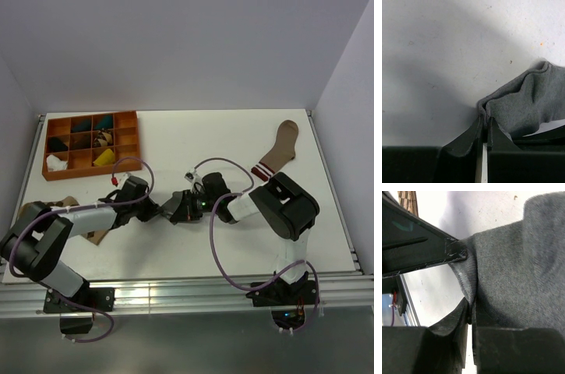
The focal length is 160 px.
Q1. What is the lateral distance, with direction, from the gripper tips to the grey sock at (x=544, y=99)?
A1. right 7.1 cm

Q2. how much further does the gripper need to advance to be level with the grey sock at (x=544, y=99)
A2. 5.5 cm

